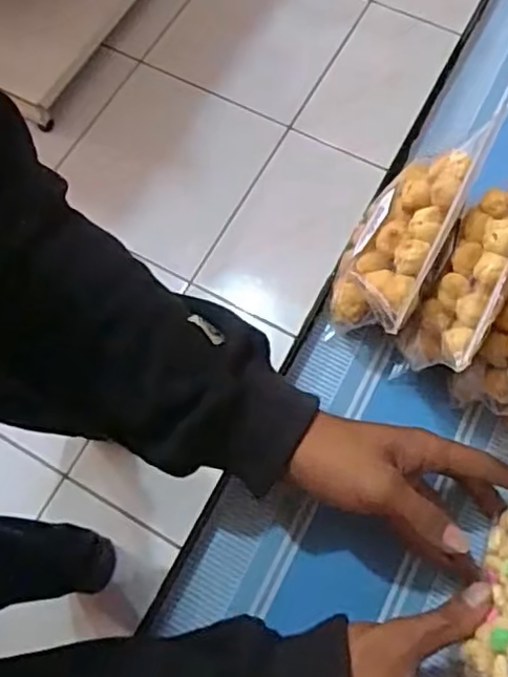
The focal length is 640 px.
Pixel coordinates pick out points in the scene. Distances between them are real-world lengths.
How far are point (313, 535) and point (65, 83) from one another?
1.510 m

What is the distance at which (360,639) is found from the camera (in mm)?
383

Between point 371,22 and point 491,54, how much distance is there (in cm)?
116.4

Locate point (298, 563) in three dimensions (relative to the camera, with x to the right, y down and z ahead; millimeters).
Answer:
(33, 142, 462)

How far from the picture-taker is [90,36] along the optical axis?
1.921m

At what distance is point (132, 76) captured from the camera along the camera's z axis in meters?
1.556

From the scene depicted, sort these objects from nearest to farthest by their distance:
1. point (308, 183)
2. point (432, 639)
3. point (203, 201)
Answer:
point (432, 639) < point (308, 183) < point (203, 201)

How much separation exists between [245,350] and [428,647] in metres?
0.189

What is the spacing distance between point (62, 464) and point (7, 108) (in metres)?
1.016

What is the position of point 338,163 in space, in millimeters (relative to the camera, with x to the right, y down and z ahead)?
(192, -402, 1410)

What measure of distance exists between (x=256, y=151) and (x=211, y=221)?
0.796 ft

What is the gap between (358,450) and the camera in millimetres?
378

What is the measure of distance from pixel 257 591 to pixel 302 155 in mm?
1135

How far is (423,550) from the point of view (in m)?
0.444

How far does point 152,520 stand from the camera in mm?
1274

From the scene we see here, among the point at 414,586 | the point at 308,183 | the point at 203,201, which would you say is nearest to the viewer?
the point at 414,586

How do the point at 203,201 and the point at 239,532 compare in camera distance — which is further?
the point at 203,201

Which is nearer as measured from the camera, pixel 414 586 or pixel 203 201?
pixel 414 586

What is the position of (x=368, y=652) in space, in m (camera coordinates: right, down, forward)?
(0.065, 0.162, 0.377)

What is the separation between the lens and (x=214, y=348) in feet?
1.317

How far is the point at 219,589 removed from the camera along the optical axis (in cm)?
45.9

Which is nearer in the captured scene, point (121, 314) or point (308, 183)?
point (121, 314)

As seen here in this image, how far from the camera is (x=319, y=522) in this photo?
18.19 inches
